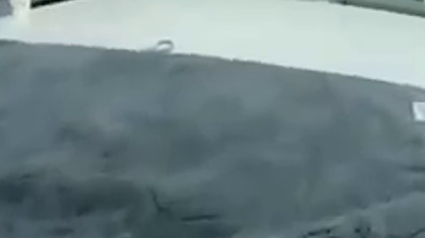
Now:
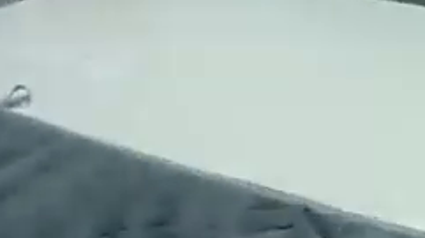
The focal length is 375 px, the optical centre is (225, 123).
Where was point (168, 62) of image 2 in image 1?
[247, 36]
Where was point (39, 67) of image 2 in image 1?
[150, 37]
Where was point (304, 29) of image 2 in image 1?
[320, 23]
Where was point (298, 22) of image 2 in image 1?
[314, 20]
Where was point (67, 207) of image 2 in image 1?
[258, 80]
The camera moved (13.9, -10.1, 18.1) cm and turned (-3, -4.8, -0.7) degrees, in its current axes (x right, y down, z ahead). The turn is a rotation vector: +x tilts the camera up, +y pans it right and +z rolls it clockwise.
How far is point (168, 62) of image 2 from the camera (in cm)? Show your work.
In image 1: (247, 36)
Lens distortion: small
Without the rotation = (247, 36) rotated by (3, 4.8, 0.7) degrees = (280, 15)
Disparity in x = 280 - 168 = 112 px
Pixels from centre = 280 - 225 = 55 px
Depth = (focal length · move right - pixels from centre · move ahead) / disparity = (375 · 13.9 - 55 · 18.1) / 112 = (5212.5 - 995.5) / 112 = 4217 / 112 = 37.7 cm
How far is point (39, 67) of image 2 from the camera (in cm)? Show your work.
In image 1: (150, 37)
Lens distortion: too large to triangulate
Estimated depth ≈ 37.5 cm
